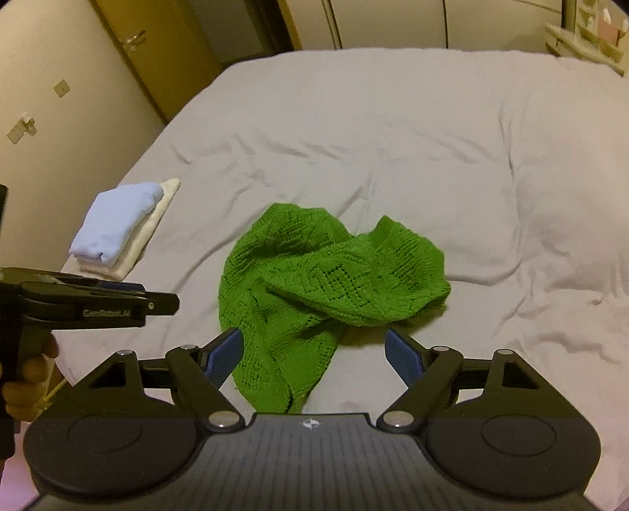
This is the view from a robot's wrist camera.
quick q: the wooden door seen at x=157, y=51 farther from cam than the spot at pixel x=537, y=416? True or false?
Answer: True.
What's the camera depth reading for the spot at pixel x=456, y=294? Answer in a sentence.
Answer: From where the picture was taken, the spot at pixel x=456, y=294 is about 378mm away.
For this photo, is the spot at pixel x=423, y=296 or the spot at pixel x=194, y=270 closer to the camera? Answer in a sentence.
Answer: In this photo, of the spot at pixel x=423, y=296 and the spot at pixel x=194, y=270, the one closer to the camera is the spot at pixel x=423, y=296.
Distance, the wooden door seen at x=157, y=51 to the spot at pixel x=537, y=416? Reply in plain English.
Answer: Straight-line distance, the wooden door seen at x=157, y=51 to the spot at pixel x=537, y=416: 2187mm.
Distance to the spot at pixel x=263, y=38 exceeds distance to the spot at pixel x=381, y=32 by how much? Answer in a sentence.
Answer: Measured from the camera, the spot at pixel x=263, y=38 sits behind the spot at pixel x=381, y=32 by 863mm.
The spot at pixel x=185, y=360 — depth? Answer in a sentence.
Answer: Looking through the camera, the spot at pixel x=185, y=360 is about 86mm away.
